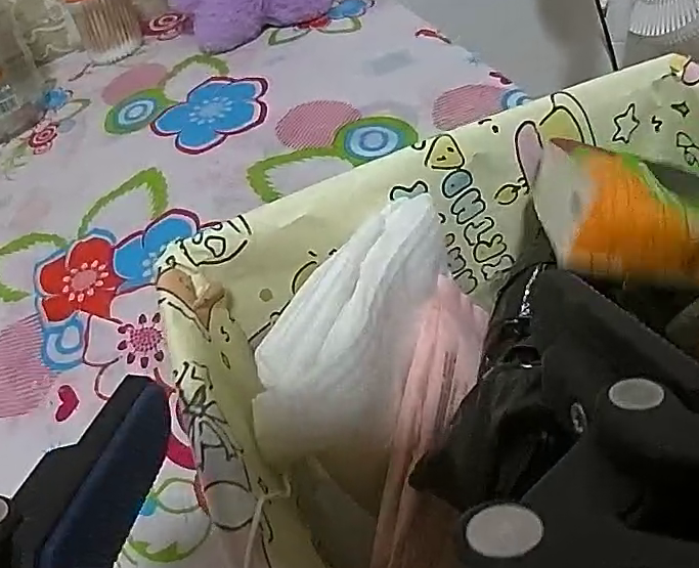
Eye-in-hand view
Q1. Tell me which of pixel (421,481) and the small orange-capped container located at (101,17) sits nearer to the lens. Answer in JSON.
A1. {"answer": "pixel (421,481)"}

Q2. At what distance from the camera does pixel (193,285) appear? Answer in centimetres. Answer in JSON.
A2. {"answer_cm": 17}

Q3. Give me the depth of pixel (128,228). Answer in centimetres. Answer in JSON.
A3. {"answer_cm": 34}

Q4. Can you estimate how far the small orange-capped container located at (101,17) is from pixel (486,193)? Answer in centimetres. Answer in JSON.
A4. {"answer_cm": 43}

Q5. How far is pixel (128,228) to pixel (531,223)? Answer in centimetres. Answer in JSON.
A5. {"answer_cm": 23}

